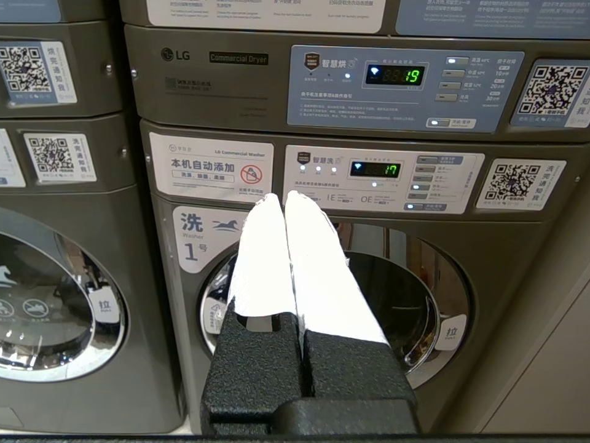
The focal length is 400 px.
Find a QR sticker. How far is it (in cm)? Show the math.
Pixel: (556, 80)
Edges: (553, 114), (554, 65)
Span in pixels = √((554 - 553)² + (114 - 65)²) = 49 px
Actual span ≈ 6.4 cm
Depth = focal length × actual span / span in pixels = 400 × 6.4 / 49 = 52.2 cm
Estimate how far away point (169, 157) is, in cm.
61.4
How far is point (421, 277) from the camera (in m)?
0.715
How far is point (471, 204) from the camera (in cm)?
60.6
